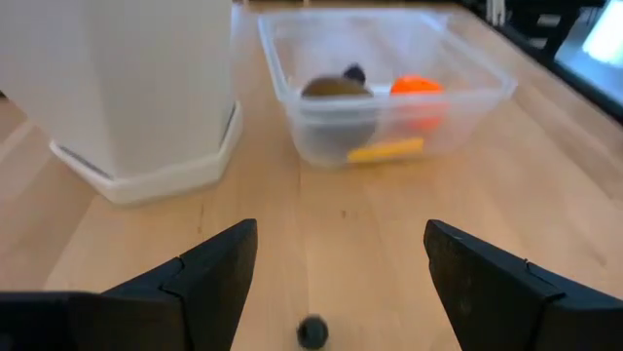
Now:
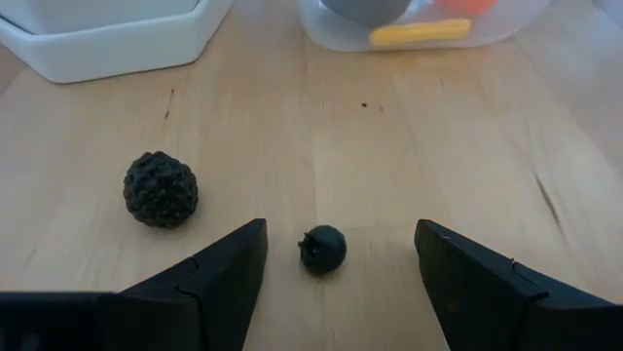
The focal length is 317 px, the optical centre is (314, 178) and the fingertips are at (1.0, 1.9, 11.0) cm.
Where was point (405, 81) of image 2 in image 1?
[374, 188]
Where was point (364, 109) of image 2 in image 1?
[343, 215]
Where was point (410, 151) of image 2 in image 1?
[377, 249]
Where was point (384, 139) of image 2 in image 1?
[358, 240]
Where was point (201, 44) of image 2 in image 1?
[221, 169]
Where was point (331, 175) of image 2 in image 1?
[319, 273]
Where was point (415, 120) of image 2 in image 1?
[381, 222]
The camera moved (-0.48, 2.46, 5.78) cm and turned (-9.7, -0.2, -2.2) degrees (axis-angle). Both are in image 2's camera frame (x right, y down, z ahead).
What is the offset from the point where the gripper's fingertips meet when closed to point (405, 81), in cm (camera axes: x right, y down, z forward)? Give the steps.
In image 1: (374, 188)
Lens distortion: small
With the camera's turn undone = (374, 188) rotated by (9.7, 0.2, 2.2) degrees = (376, 136)
Disparity in y = 136 - 81 = 55 px
Pixels from centre = 136 - 178 = -42 px
Depth = (focal length * move down - pixels from centre * move ahead) / disparity = (317 * 2.46 - (-42) * 5.78) / 55 = (779.82 - (-242.76)) / 55 = 1022.58 / 55 = 18.6 cm
Right of the camera = (x - centre x) * depth / focal length = (405 - 314) * 18.6 / 317 = 5.3 cm
Down from the camera = (y - centre y) * depth / focal length = (81 - 178) * 18.6 / 317 = -5.7 cm
Offset = (right, down, depth) - fingertips = (5.3, -5.7, 18.6) - (1.0, 1.9, 11.0) = (4.3, -7.6, 7.6) cm
Between the fingers? no
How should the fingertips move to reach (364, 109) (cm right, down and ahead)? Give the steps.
In image 1: (343, 215)
Lens distortion: small
With the camera's turn undone = (343, 215) rotated by (9.7, 0.2, 2.2) degrees = (344, 162)
Disparity in y = 162 - 109 = 53 px
Pixels from centre = 162 - 178 = -16 px
Depth = (focal length * move down - pixels from centre * move ahead) / disparity = (317 * 2.46 - (-16) * 5.78) / 53 = (779.82 - (-92.48)) / 53 = 872.3 / 53 = 16.5 cm
Right of the camera = (x - centre x) * depth / focal length = (364 - 314) * 16.5 / 317 = 2.6 cm
Down from the camera = (y - centre y) * depth / focal length = (109 - 178) * 16.5 / 317 = -3.6 cm
Offset = (right, down, depth) - fingertips = (2.6, -3.6, 16.5) - (1.0, 1.9, 11.0) = (1.6, -5.5, 5.5) cm
Between the fingers? no
